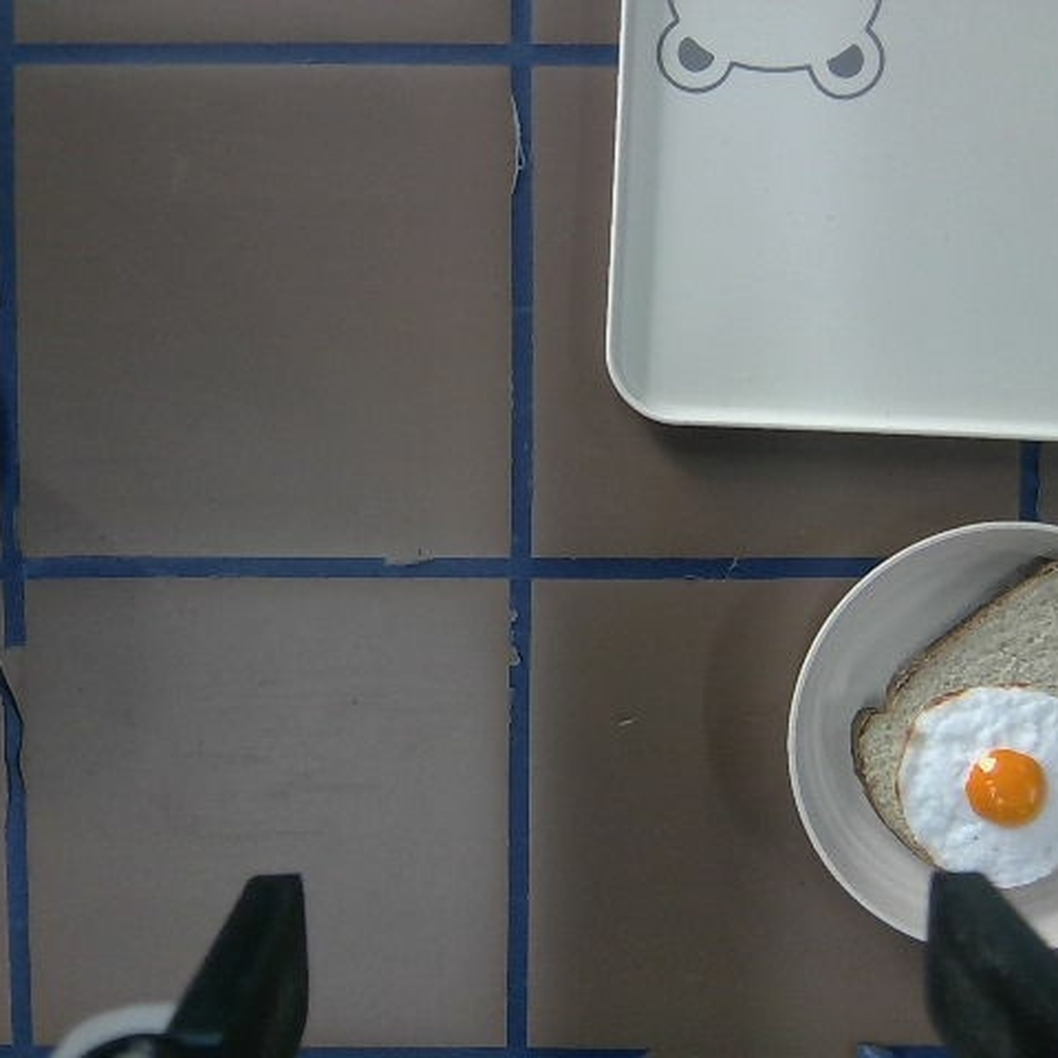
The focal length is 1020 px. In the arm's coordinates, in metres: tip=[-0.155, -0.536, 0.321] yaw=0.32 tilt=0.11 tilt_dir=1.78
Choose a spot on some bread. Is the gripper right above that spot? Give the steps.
Bread: pixel (1043, 638)
Spot straight below the gripper: (553, 651)
Error right in the picture: about 0.223 m
Error up in the picture: about 0.004 m
Picture right, in the arm's axes = (cos(yaw), sin(yaw)) = (cos(0.32), sin(0.32)) = (0.949, 0.315)
Picture up, in the arm's axes = (-sin(yaw), cos(yaw)) = (-0.315, 0.949)
Move = error right * picture right + error up * picture up = 0.223 * (0.949, 0.315) + 0.004 * (-0.315, 0.949) = (0.210, 0.074) m
New position = tip + move = (-0.155, -0.536) + (0.210, 0.074) = (0.055, -0.462) m
Distance to move = sqrt(0.210^2 + 0.074^2) = 0.223 m
Lined up (within 0.02 m)? 0.223 >= 0.02, so no
